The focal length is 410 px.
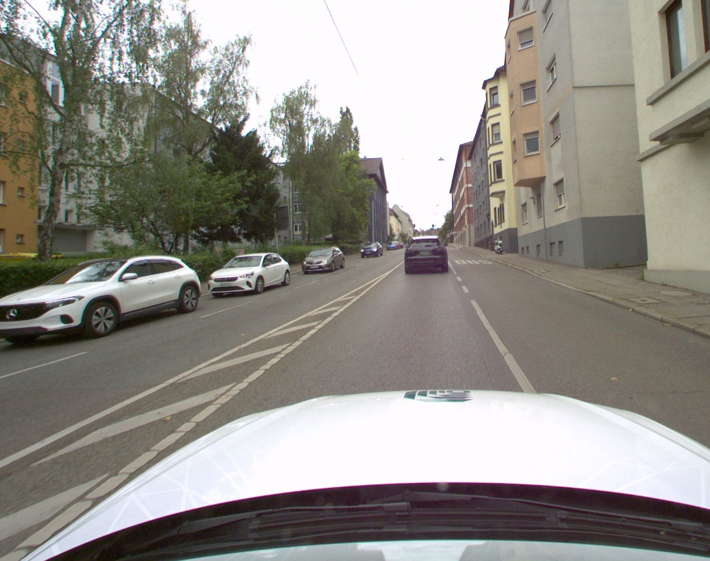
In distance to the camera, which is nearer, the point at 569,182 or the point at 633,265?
the point at 633,265

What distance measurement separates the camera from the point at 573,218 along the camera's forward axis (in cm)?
1619

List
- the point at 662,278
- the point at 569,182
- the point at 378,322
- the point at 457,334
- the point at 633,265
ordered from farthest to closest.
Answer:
the point at 569,182
the point at 633,265
the point at 662,278
the point at 378,322
the point at 457,334

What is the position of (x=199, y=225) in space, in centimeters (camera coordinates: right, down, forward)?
(-790, -298, 2304)

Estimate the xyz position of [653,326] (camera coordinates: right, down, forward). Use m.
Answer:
(5.13, 0.82, 6.29)

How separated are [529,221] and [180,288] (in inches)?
790

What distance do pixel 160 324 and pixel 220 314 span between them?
129 cm

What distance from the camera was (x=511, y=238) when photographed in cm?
3177

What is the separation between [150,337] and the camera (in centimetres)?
918

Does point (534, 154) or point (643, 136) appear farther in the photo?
point (534, 154)

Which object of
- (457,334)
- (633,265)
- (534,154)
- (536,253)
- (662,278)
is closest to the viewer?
(457,334)

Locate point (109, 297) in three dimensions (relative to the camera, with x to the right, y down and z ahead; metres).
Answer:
(-4.96, 0.27, 9.66)

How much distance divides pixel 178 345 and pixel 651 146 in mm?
12336

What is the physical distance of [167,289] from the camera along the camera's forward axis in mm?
11382

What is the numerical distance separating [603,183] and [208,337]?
1529 cm

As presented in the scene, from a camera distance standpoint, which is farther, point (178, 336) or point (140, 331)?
point (140, 331)

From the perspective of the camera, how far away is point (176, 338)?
851 centimetres

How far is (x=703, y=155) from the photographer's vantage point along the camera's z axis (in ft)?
25.4

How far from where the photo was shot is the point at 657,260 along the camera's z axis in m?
10.1

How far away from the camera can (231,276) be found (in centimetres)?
1469

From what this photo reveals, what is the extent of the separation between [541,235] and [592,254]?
6.51 metres

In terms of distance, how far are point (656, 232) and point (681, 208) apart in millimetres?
1329

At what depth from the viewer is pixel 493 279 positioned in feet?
48.2
